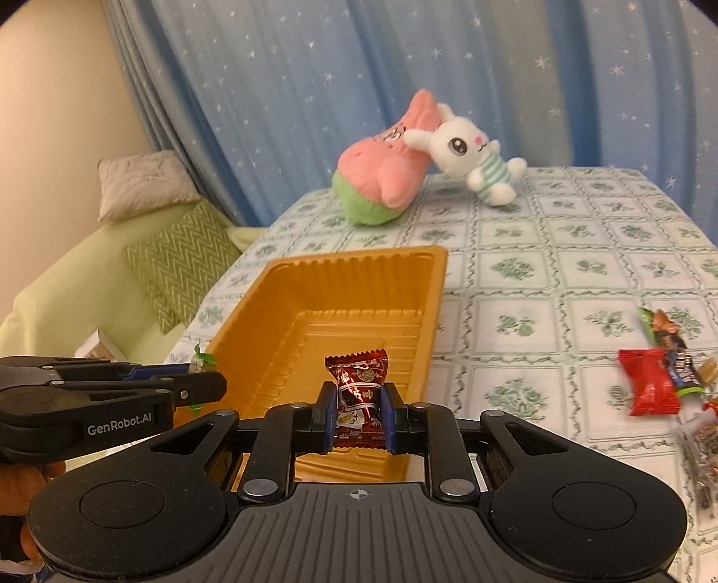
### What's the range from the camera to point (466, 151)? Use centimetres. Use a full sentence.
The distance from the camera to point (466, 151) is 44.3 centimetres.

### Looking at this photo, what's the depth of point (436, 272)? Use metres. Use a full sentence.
Along the camera's viewing axis, point (436, 272) is 0.300 metres out.

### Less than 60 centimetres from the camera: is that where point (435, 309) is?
yes

